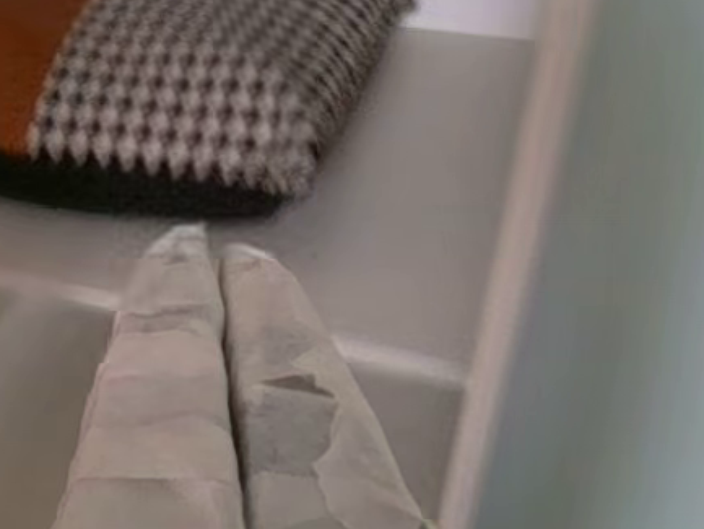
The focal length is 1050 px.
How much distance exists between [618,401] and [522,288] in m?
0.105

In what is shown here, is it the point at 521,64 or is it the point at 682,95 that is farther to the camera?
the point at 521,64

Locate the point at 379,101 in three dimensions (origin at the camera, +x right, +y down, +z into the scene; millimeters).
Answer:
(20, -149, 1014)

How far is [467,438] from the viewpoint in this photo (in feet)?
2.102

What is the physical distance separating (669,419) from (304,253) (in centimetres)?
30.0

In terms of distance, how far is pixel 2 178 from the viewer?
0.802m

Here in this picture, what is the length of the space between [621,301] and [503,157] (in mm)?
371

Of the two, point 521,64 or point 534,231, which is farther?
point 521,64

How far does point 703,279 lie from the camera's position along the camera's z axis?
1.887 feet

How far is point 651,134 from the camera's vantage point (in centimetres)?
53.3

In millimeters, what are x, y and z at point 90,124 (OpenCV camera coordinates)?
(-196, -105, 772)

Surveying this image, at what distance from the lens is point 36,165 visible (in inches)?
30.78

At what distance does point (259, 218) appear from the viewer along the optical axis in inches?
30.45

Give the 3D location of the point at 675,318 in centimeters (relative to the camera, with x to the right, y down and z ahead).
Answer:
(16.3, 3.0, 59.4)

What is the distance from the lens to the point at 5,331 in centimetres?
140.0

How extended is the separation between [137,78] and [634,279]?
15.42 inches

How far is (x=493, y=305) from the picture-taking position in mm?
599

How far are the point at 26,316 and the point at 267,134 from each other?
779 mm

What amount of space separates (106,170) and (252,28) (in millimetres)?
165

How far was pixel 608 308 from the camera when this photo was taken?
23.54 inches
